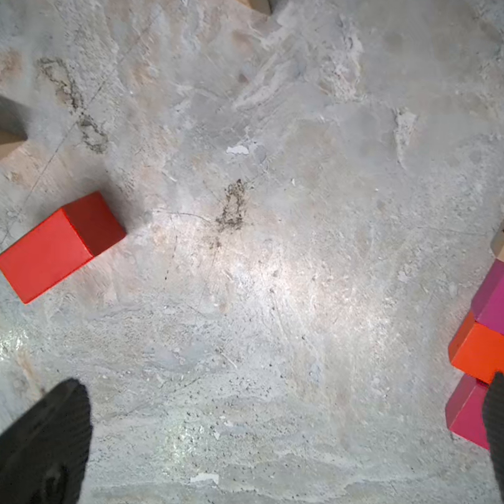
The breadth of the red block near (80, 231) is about 1 inch.
